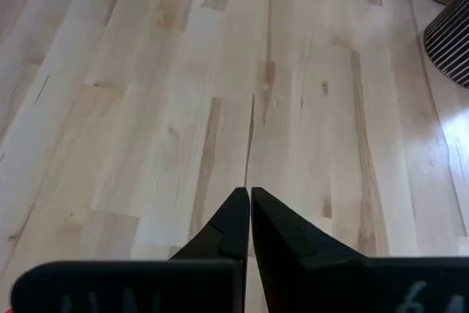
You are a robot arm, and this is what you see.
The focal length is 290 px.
The lateral shift required before the jaws line up with the ribbed striped plant pot seen at x=466, y=33 is 267 millimetres to the right.
In the gripper's frame, the ribbed striped plant pot seen at x=466, y=33 sits relative to its pointing line, up or down, at 75 millimetres up.
Along where the gripper points, the separation between its tips and the ribbed striped plant pot seen at x=466, y=33 is 262 millimetres.
